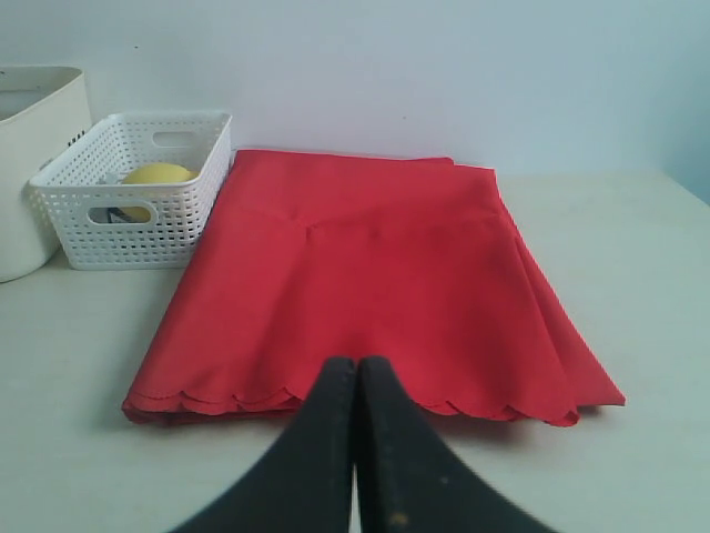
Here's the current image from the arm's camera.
- So how far is the spot at pixel [385, 272] from the spot at pixel [585, 103]?
(A) 9.1 centimetres
(B) 34.8 centimetres
(C) 4.7 centimetres
(D) 17.8 centimetres
- B
- What depth would a depth sensor at the camera report for the spot at pixel [585, 103]?
(A) 15.8 centimetres
(B) 31.9 centimetres
(C) 7.8 centimetres
(D) 64.6 centimetres
- D
- Looking at this photo, would you say the spot at pixel [78, 159] is nearer to the camera than the spot at pixel [393, 133]?
(A) No
(B) Yes
- B
